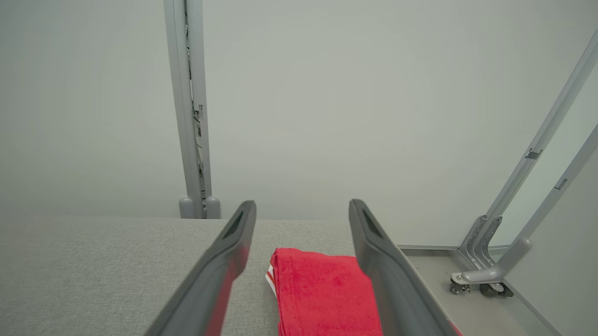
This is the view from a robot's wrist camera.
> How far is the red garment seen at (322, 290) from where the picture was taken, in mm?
246 mm
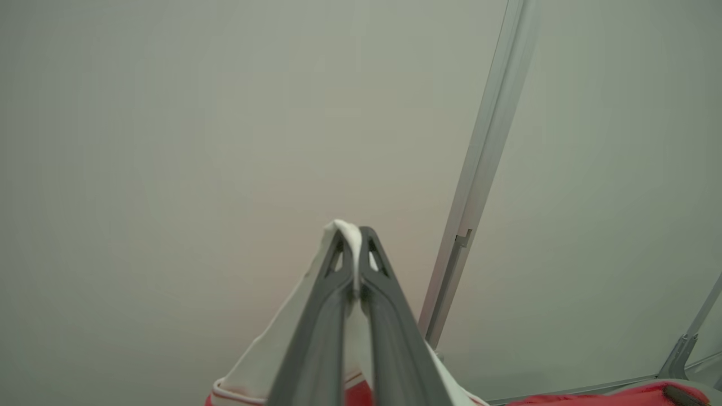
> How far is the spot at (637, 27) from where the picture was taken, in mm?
389 mm
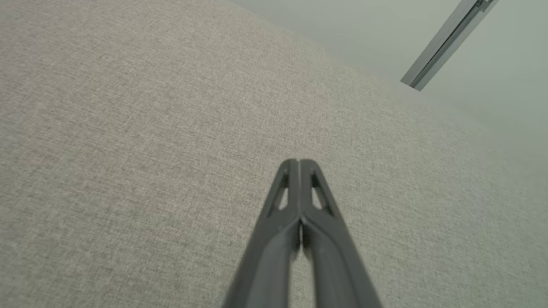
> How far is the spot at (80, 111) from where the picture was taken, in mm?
197 mm
